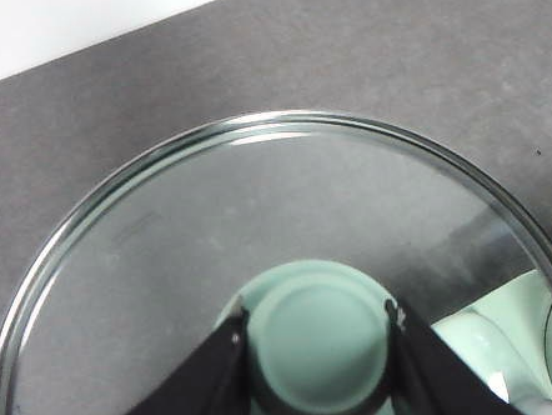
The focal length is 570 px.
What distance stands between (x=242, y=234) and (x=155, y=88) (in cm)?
16.6

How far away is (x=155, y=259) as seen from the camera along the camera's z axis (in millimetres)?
455

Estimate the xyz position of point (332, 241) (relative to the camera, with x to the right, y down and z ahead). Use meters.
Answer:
(0.046, 0.028, 0.457)

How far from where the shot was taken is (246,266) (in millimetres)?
454

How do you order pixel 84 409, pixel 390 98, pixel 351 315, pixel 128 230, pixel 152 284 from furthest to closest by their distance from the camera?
pixel 390 98 > pixel 152 284 > pixel 84 409 > pixel 128 230 > pixel 351 315

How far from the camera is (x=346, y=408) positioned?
0.101 metres

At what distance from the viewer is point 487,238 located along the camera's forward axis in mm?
442

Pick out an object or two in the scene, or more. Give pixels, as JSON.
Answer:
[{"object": "glass lid", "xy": [161, 285]}]

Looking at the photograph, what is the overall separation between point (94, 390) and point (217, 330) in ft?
1.139

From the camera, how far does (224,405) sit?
0.094 m

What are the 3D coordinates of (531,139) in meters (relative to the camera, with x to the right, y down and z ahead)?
(0.229, -0.061, 0.494)

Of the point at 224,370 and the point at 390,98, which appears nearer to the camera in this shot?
the point at 224,370

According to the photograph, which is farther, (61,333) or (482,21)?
(482,21)

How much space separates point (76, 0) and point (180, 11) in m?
0.100

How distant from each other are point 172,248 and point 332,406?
36.5cm

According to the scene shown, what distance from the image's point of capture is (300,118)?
0.175m

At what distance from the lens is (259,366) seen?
10.5cm

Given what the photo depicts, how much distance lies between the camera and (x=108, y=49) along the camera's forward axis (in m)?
0.540
